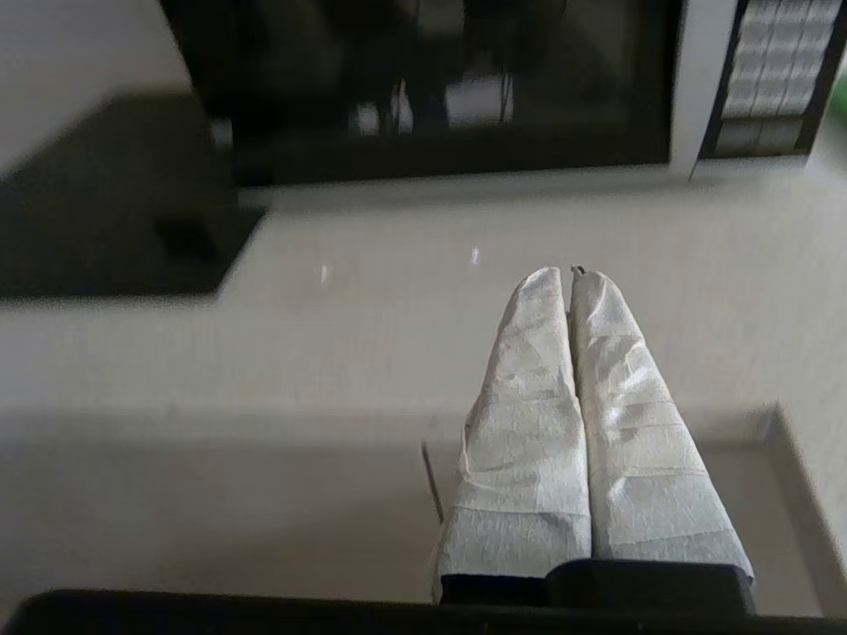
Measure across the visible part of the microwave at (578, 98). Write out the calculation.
Real span: about 48.4 cm
Edges: (200, 98), (827, 98)
Span in the image = 827 - 200 = 627 px
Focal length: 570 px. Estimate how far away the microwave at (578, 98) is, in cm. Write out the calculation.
Distance from the camera = focal length * real span / span in the image = 570 * 48.4 / 627 = 44.0 cm
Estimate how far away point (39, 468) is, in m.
0.401
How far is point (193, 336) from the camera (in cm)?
40.1
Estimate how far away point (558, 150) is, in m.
0.470
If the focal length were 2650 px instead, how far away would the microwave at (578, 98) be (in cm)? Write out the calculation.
Distance from the camera = focal length * real span / span in the image = 2650 * 48.4 / 627 = 204.6 cm
